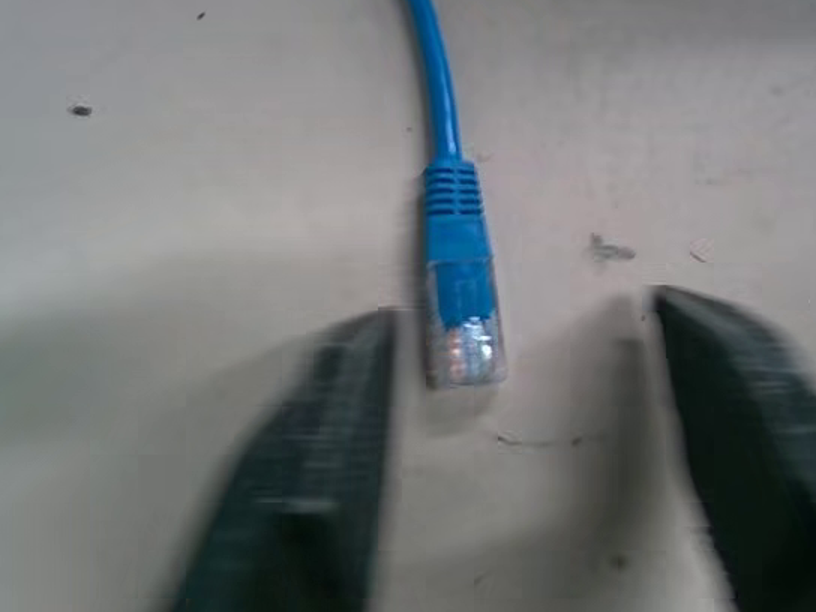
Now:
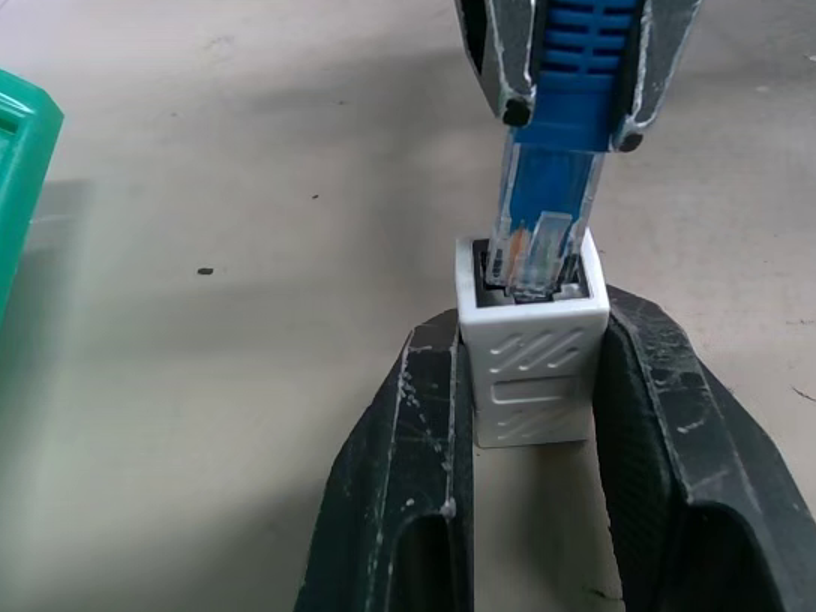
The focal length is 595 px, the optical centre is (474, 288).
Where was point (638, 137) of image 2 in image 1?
moved
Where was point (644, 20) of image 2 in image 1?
moved
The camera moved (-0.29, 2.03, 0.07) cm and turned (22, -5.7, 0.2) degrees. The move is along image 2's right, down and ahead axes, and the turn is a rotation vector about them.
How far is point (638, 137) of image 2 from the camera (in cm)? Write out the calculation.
Same point in image 1: it moved, so can't triangulate
Estimated depth ~ 6.6 cm
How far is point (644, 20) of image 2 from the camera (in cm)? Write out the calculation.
Same point in image 1: it moved, so can't triangulate
Estimated depth ~ 6.2 cm
